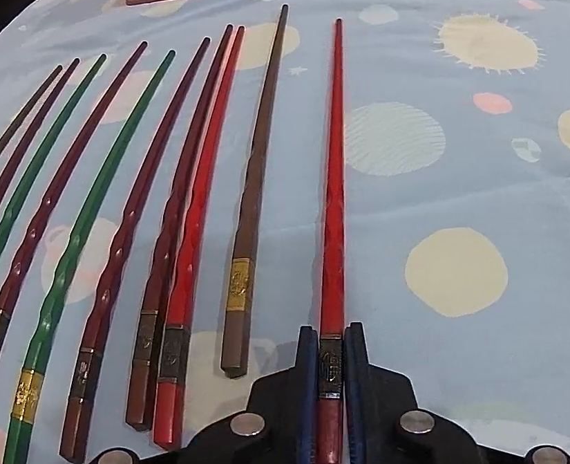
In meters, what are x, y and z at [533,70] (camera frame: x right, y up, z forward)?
(0.133, 0.089, 0.193)

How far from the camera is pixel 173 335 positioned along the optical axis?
0.440 ft

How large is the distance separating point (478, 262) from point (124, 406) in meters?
0.13

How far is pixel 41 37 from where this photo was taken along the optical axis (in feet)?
1.09

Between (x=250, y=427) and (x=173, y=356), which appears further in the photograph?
(x=173, y=356)

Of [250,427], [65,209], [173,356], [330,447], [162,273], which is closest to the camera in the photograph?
[250,427]

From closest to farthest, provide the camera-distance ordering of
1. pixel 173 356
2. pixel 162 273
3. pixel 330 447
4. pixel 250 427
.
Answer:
pixel 250 427 < pixel 330 447 < pixel 173 356 < pixel 162 273

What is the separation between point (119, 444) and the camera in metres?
0.12

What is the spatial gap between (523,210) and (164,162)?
0.505 feet

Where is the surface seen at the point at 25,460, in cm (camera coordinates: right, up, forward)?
(-9.5, -8.0, 11.7)

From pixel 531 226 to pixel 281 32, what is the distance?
0.598ft

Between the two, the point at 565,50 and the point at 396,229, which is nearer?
the point at 396,229

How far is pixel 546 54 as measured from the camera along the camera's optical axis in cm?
20.2

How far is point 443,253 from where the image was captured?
0.460ft

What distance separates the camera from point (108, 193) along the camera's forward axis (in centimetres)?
18.5

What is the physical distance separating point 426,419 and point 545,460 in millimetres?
25

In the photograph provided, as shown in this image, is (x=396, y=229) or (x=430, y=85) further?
(x=430, y=85)

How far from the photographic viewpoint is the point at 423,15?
238 millimetres

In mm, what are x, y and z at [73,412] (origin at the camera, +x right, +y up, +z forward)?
(-73, -60, 123)

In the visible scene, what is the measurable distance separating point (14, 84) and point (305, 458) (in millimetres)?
349

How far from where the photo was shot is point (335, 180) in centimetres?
16.5

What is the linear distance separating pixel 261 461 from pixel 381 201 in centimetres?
10.9

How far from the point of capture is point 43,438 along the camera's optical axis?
12.2 centimetres
